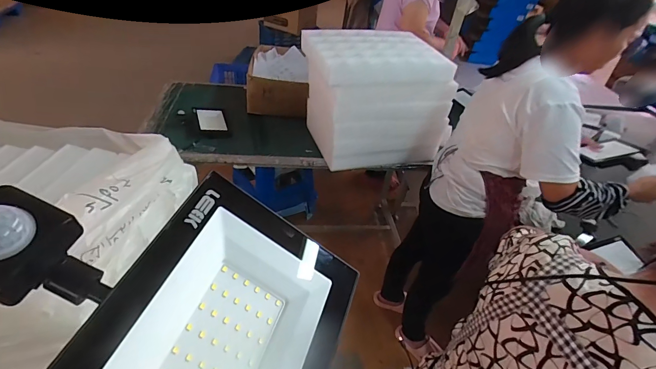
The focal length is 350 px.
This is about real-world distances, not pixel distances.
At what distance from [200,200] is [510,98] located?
90.8cm

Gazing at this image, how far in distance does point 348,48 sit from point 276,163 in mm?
459

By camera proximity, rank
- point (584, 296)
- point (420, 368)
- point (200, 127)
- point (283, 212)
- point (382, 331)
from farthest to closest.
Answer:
1. point (283, 212)
2. point (382, 331)
3. point (200, 127)
4. point (420, 368)
5. point (584, 296)

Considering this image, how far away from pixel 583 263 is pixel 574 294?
0.068 metres

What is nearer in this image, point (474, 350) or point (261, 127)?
point (474, 350)

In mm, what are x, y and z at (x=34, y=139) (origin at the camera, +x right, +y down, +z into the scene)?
(-788, -121, 951)

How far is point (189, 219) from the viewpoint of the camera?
0.698ft

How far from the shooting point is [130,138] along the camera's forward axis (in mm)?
930

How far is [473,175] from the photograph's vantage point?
1010 millimetres

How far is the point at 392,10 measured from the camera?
187.3 cm

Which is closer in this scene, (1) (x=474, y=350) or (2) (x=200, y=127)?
(1) (x=474, y=350)

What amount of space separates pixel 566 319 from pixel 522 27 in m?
0.780

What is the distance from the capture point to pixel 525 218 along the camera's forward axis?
3.714ft

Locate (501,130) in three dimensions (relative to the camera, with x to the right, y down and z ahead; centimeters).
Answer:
(45.9, -14.3, 93.8)

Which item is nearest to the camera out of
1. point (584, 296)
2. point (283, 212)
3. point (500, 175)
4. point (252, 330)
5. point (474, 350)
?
point (252, 330)

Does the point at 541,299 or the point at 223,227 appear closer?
the point at 223,227

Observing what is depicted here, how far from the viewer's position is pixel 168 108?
1.470m

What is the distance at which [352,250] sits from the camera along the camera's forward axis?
198.2cm

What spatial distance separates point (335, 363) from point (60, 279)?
1.572m

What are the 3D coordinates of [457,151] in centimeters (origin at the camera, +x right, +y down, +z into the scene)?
(39.3, -10.1, 107.8)

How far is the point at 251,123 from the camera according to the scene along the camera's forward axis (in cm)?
146.9

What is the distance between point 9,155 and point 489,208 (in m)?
1.235

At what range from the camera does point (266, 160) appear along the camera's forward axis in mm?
1286
